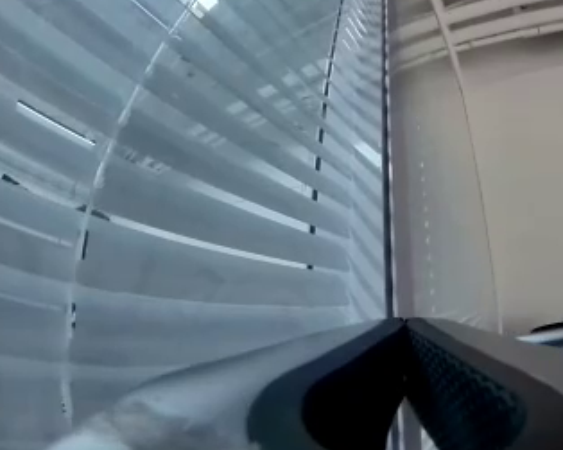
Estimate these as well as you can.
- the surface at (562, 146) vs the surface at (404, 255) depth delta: 77 cm
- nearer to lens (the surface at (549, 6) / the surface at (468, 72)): The surface at (549, 6)
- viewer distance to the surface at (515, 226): 111 cm
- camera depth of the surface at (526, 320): 98 cm
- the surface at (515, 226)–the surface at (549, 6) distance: 148 cm
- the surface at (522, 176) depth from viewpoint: 111 cm
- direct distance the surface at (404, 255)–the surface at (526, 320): 145 cm
